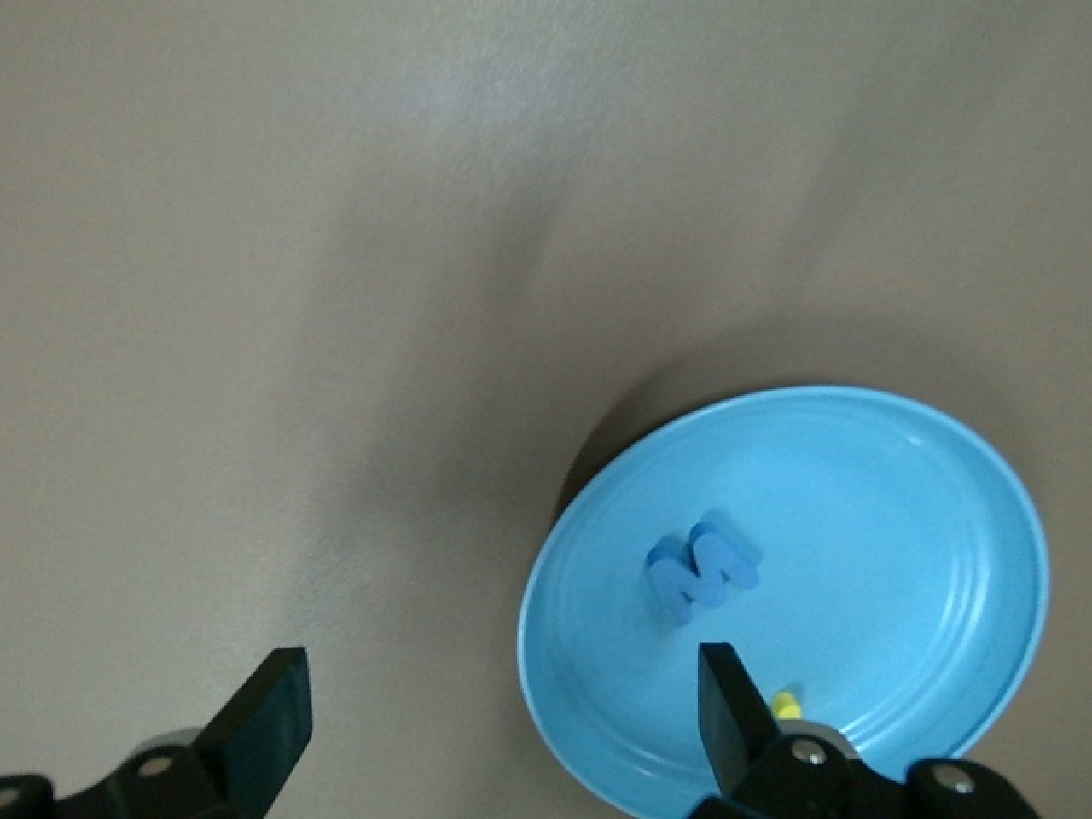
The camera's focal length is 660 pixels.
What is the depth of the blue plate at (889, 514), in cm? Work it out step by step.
Physical span ≈ 19.2 cm
Opposite edges: (517, 640), (1047, 548)
Span in the image = √((1047 - 517)² + (640 - 548)²) = 538 px
Distance from the camera = focal length × physical span / span in the image = 660 × 19.2 / 538 = 23.6 cm
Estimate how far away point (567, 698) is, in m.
0.265
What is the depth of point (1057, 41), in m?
0.207
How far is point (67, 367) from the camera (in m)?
0.227
